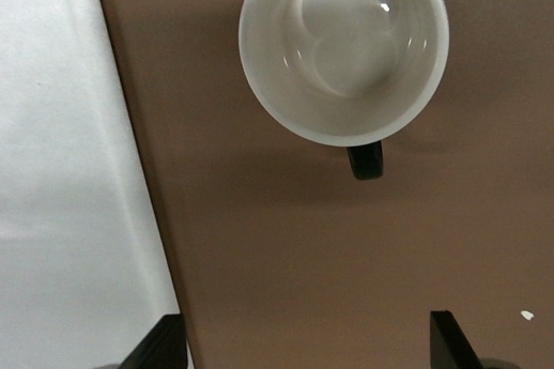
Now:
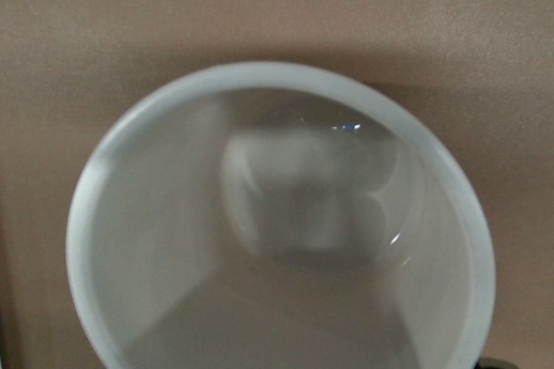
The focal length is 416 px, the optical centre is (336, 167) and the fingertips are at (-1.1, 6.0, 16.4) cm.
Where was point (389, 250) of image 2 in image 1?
[399, 66]
